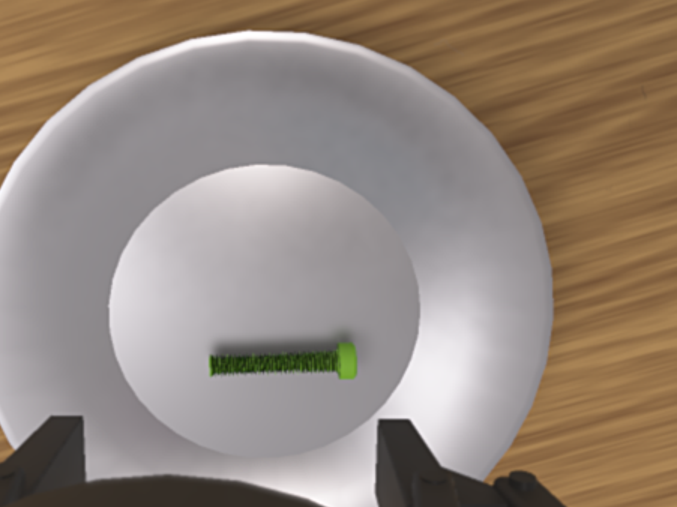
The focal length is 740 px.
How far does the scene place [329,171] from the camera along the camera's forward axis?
0.776 ft

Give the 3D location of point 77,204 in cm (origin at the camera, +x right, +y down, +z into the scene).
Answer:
(-8.0, -1.5, 22.3)

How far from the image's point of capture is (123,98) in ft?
0.696

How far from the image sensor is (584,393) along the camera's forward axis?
10.78 inches

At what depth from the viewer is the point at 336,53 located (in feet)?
0.705

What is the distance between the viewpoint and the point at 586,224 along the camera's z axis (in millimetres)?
257

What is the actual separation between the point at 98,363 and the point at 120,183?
0.206 ft

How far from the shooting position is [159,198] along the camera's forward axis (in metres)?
0.232

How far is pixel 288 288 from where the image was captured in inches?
9.68

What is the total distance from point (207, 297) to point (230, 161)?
46 millimetres

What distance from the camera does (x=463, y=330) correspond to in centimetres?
25.1

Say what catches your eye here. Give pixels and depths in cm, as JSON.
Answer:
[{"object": "plate", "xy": [260, 258], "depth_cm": 24.2}, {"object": "bolt", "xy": [290, 363], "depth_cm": 24.4}]

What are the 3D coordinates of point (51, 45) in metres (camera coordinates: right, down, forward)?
(-0.087, -0.063, 0.221)
